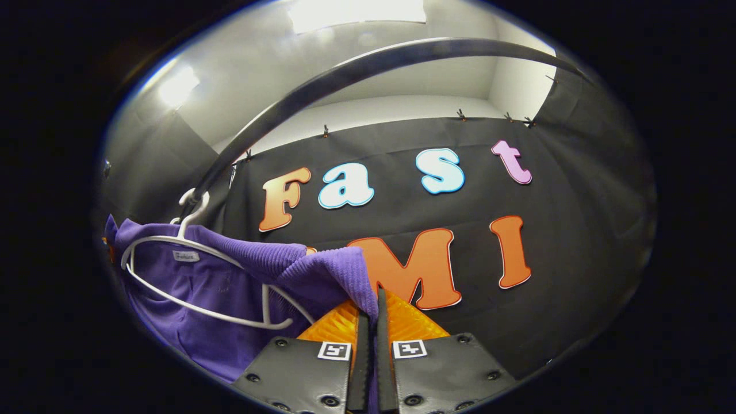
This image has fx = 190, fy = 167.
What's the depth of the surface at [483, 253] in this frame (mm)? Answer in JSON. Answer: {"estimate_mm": 549}
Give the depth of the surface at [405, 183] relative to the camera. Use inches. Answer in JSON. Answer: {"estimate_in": 28.0}
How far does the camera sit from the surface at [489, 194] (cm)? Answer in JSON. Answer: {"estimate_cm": 62.2}
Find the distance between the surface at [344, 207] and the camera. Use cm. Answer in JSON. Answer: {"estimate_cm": 71.9}
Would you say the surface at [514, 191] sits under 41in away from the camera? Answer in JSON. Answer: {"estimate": true}
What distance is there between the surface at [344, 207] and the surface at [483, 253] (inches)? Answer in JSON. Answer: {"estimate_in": 22.3}
